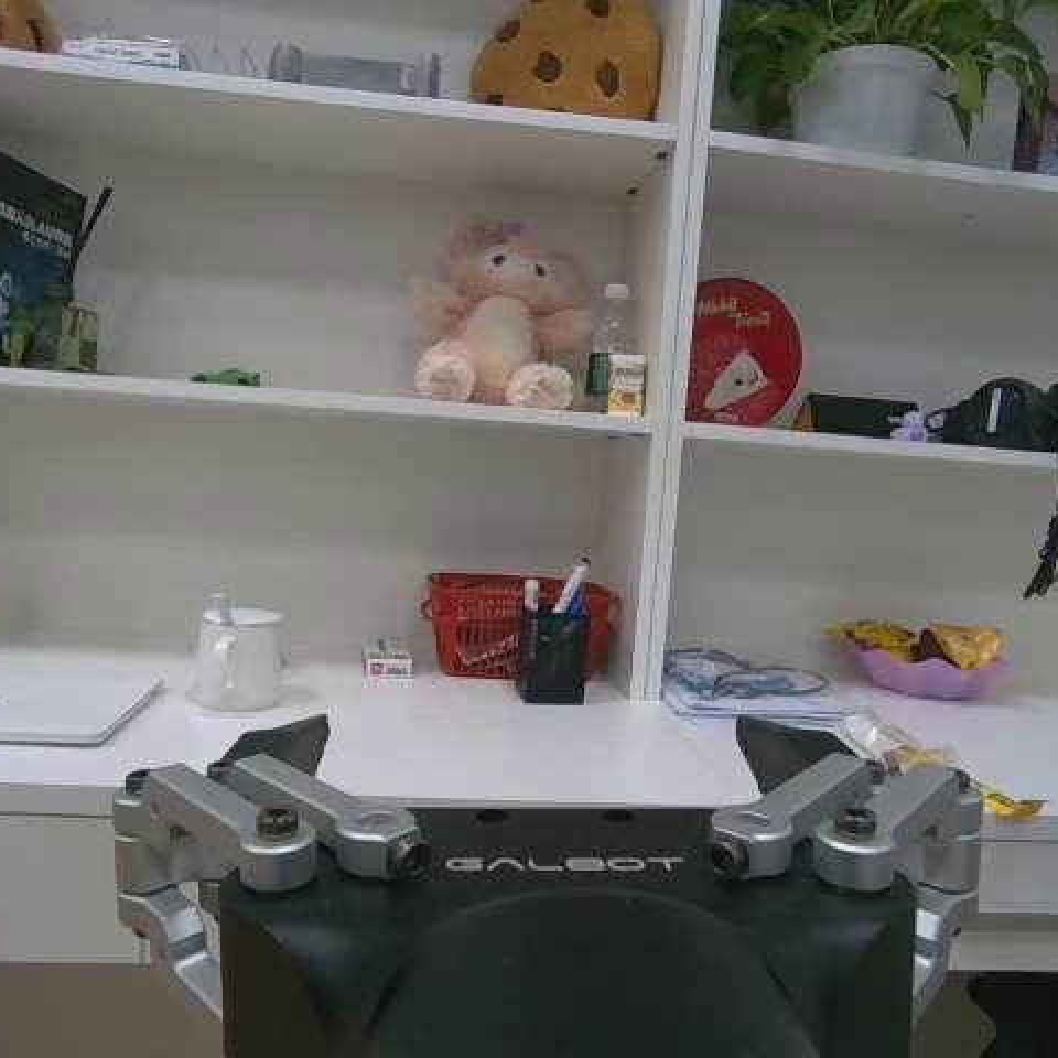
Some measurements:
Query: What's the depth to the white mug at column 241, row 655, in m? Just the number.
Result: 0.895
Query: How wide does the hand have to open to take the white mug at column 241, row 655, in m? Just the number.
Result: 0.086
Query: Straight-line distance, the red basket at column 474, row 607 to the white mug at column 241, row 655, in m? Just the number.
Result: 0.315
Query: Quick one: depth of the red basket at column 474, row 607, in m? Just the number.
Result: 1.097
